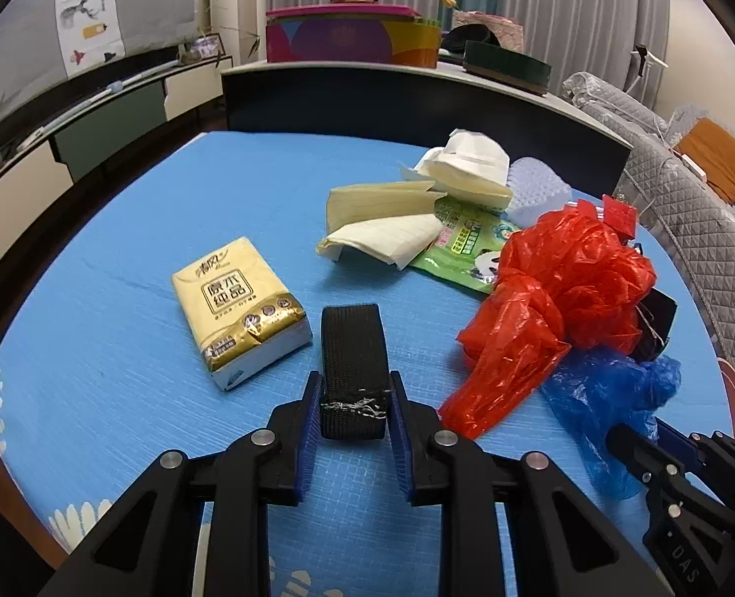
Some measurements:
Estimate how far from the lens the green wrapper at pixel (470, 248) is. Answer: 20.1 centimeters
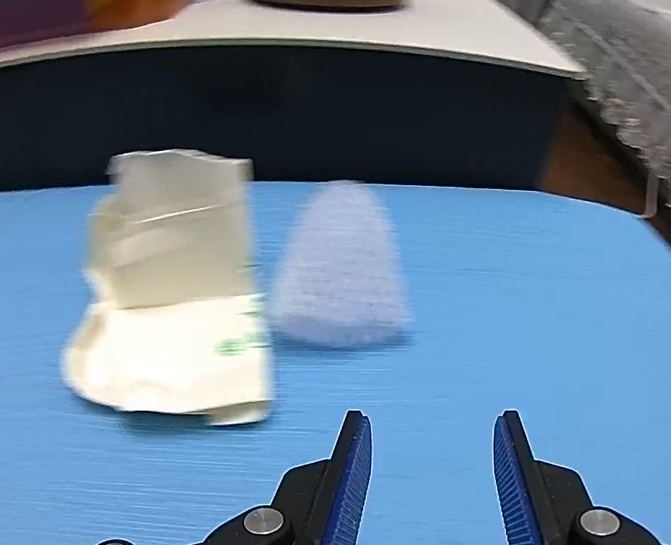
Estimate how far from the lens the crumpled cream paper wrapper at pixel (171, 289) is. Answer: 24.6 centimeters
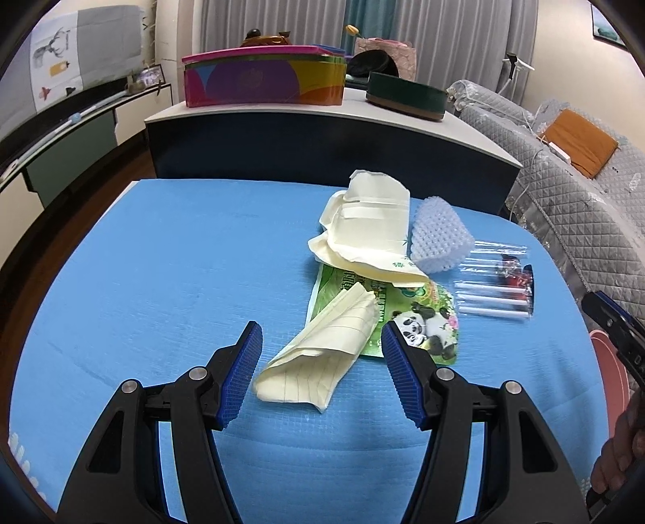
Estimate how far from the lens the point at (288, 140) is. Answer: 28.6 centimeters
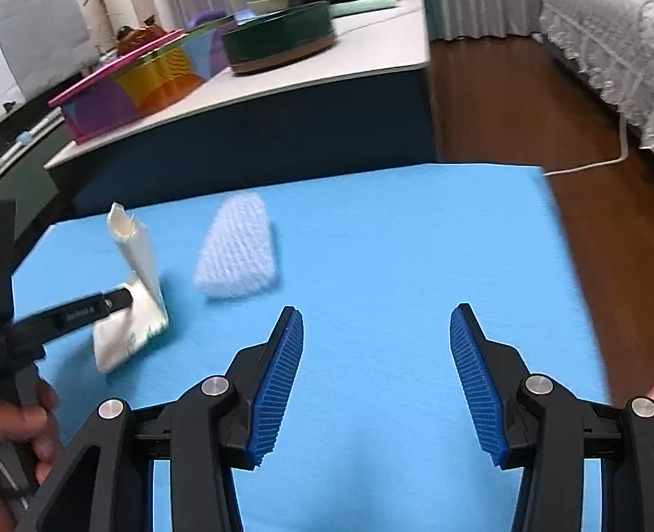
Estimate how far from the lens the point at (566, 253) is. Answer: 21.3 centimeters
